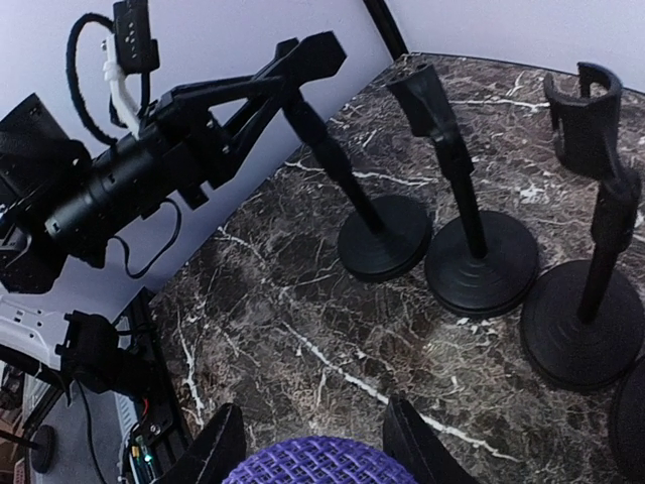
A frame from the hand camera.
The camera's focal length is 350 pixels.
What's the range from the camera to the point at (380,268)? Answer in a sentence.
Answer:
The picture puts the point at (380,268) at a depth of 346 millimetres.
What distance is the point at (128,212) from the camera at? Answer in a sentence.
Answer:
The range from the camera to the point at (128,212) is 223 millimetres.
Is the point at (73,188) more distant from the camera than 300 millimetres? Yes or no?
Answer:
No.
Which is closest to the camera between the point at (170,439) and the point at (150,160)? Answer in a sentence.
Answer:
Depth-wise, of the point at (170,439) and the point at (150,160), the nearer is the point at (150,160).
